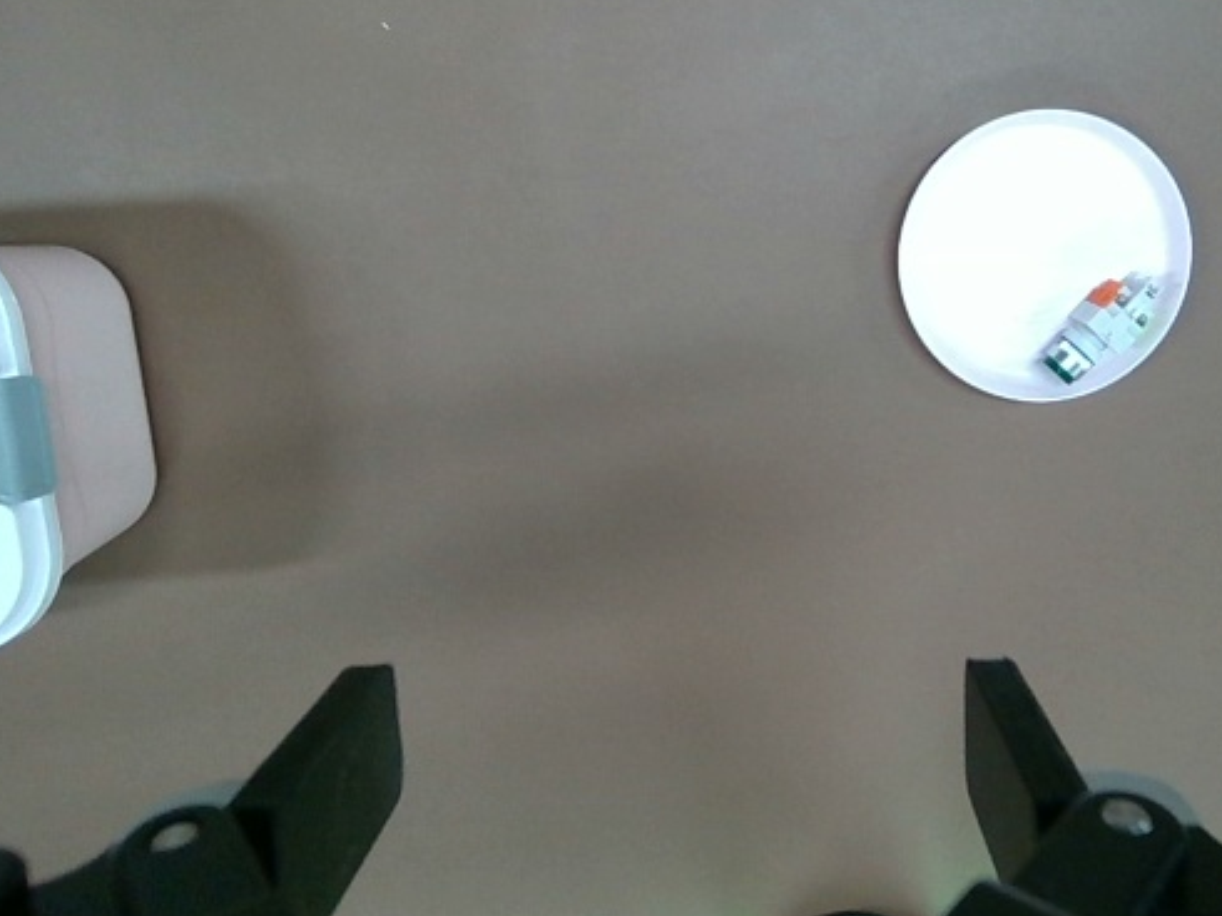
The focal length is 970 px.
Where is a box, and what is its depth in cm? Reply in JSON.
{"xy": [21, 451], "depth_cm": 49.0}
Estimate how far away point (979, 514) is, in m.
0.648
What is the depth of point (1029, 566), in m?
0.653
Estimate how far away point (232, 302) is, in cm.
63.6
